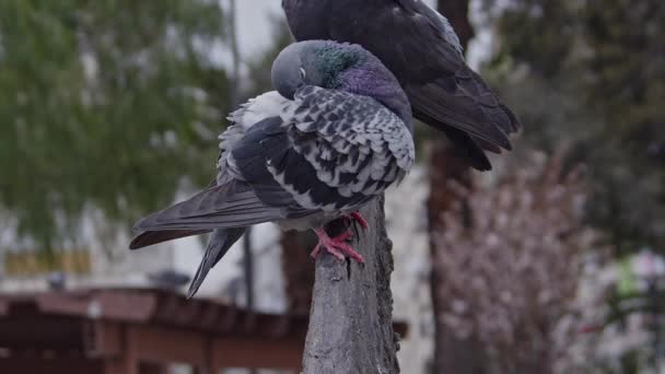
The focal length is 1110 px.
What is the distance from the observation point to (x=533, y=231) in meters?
10.7

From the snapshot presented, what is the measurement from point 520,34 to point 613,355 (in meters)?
5.24

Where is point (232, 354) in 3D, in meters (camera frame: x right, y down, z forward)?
(-0.74, 1.23, 8.18)

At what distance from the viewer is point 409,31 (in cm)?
378

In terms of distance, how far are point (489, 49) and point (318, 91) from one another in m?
15.0

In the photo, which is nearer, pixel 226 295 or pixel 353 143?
pixel 353 143

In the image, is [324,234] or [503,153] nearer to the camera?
[324,234]

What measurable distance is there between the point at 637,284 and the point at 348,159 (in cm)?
2230

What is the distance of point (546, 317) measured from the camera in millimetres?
10398

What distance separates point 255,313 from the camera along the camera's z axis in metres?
7.80

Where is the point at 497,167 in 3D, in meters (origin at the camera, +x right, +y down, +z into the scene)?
(2.41, -0.28, 16.33)

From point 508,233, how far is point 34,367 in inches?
180

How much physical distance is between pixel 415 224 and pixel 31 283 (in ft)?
38.8

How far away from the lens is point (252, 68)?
1451cm

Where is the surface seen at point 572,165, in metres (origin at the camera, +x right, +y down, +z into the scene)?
(3.56, -0.32, 16.52)

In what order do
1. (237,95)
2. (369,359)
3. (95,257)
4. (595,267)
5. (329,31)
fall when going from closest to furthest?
1. (369,359)
2. (329,31)
3. (237,95)
4. (595,267)
5. (95,257)

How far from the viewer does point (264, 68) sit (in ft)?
47.5

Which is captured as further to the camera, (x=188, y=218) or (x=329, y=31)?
(x=329, y=31)

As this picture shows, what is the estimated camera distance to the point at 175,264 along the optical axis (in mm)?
22781

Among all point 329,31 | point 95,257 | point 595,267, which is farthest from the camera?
point 95,257

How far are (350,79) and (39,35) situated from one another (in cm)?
1061

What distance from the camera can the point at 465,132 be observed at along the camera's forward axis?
3553mm

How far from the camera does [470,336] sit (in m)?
10.7
